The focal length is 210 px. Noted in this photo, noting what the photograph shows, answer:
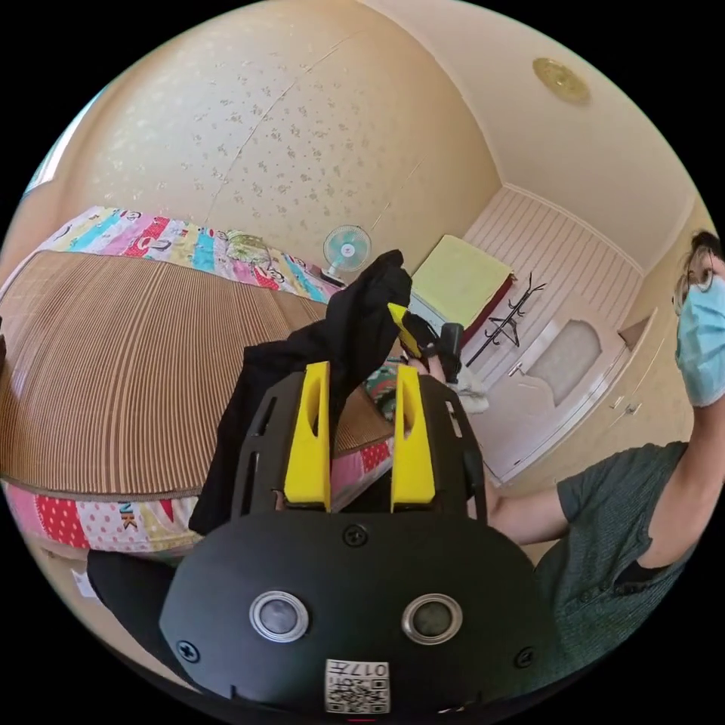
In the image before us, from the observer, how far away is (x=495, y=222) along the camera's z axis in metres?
2.418

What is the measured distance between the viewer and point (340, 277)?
79.40 inches

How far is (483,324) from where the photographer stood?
2475 mm

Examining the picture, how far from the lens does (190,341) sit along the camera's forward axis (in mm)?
475

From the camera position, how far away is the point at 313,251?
188.5cm

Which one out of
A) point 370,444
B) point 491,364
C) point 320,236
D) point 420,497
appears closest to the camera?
point 420,497

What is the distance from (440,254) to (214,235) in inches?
105.34

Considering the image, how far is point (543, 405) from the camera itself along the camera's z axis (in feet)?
6.893

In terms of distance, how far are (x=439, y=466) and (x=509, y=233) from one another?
12.017 ft

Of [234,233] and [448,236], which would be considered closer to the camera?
[234,233]

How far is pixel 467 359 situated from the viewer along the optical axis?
2.666 m

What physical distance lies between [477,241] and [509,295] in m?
1.061

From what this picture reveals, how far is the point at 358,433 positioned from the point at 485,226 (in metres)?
3.590

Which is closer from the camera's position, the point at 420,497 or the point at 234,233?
the point at 420,497

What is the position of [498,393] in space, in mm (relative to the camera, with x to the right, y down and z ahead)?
(1757, 299, 2469)

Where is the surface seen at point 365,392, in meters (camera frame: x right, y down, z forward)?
(0.001, 0.084, 0.808)

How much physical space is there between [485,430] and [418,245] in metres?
2.643

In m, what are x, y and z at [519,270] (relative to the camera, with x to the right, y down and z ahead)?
(2.103, -1.355, 2.268)

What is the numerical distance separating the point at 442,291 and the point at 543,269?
1.495m

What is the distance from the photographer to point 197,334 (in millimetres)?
512

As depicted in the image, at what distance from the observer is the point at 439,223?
237.6 cm

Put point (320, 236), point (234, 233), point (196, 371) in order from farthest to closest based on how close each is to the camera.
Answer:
point (320, 236)
point (234, 233)
point (196, 371)

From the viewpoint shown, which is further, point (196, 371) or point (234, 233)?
point (234, 233)
